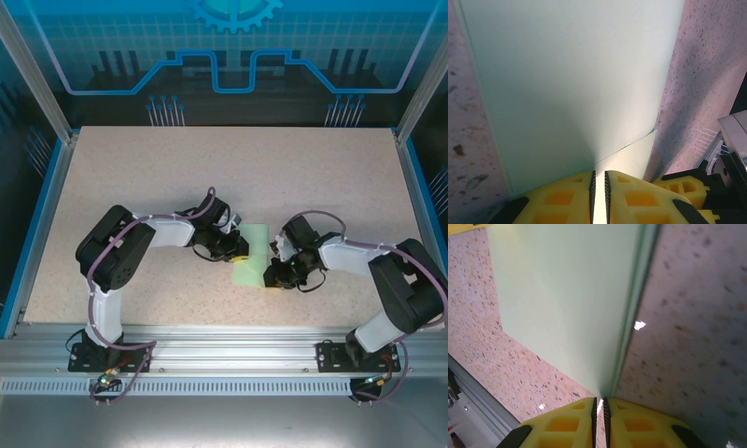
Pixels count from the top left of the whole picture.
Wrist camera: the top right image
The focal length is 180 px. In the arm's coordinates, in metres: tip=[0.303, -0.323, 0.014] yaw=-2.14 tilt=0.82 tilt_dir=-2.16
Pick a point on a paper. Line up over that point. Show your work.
Paper: at (574, 84)
Spot straight below the gripper: (592, 173)
Gap right in the image: about -0.009 m
Gap up in the image: about 0.053 m
Image right, in the arm's axes = (cos(yaw), sin(yaw)) = (cos(-2.14), sin(-2.14)) = (-0.539, -0.842)
Image up, in the arm's axes = (-sin(yaw), cos(yaw)) = (0.842, -0.539)
Move = gap right * image right + gap up * image up = -0.009 * (-0.539, -0.842) + 0.053 * (0.842, -0.539) = (0.049, -0.021) m
Goal = tip + move = (0.303, -0.323) + (0.049, -0.021) = (0.352, -0.344) m
Length of the move = sqrt(0.049^2 + (-0.021)^2) = 0.053 m
Already lined up (within 0.02 m)? 0.053 >= 0.02, so no
